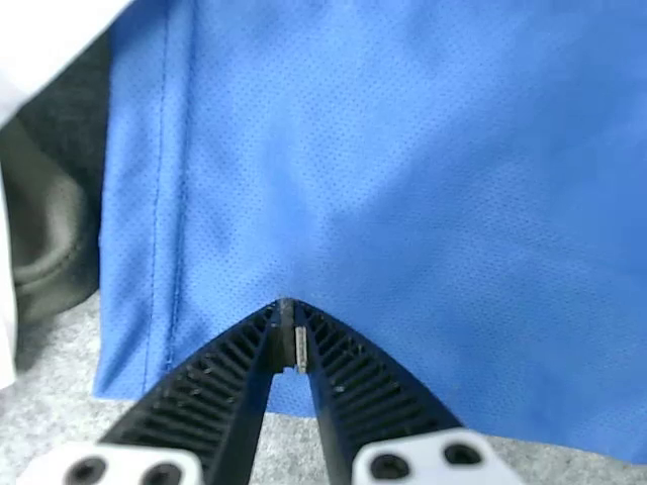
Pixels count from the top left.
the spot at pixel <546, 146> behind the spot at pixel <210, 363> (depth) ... 1.8 in
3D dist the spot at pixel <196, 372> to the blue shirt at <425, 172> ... 3.6 in
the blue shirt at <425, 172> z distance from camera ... 5.7 in
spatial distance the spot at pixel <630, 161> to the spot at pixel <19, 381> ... 8.0 in
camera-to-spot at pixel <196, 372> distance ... 3.8 in
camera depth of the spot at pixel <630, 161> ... 5.7 in
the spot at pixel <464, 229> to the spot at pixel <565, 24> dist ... 2.6 in
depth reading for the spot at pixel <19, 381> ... 5.6 in
